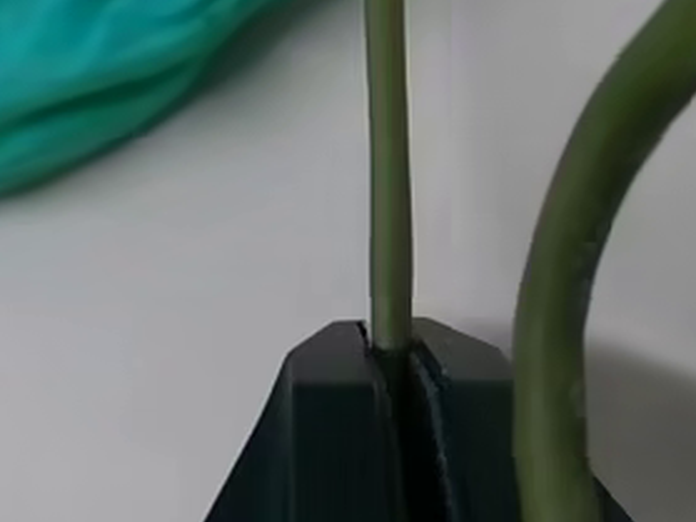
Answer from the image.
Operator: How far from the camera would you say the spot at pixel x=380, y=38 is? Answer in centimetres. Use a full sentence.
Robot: The spot at pixel x=380, y=38 has a depth from the camera of 9.3 cm.
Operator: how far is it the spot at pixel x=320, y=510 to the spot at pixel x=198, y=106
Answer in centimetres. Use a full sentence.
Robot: The distance separating the spot at pixel x=320, y=510 and the spot at pixel x=198, y=106 is roughly 6.9 cm.
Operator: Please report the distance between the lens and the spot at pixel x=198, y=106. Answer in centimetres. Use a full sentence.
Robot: Seen from the camera, the spot at pixel x=198, y=106 lies at a depth of 12.1 cm.
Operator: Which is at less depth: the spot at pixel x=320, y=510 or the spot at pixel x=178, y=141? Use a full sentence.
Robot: Of the spot at pixel x=320, y=510 and the spot at pixel x=178, y=141, the shallower in depth is the spot at pixel x=320, y=510.
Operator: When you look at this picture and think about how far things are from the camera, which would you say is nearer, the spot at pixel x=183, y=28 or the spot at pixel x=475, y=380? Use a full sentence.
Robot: In this photo, of the spot at pixel x=183, y=28 and the spot at pixel x=475, y=380, the one closer to the camera is the spot at pixel x=475, y=380.
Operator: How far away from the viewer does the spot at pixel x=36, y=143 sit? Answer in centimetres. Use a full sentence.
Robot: The spot at pixel x=36, y=143 lies at roughly 12.9 cm from the camera.
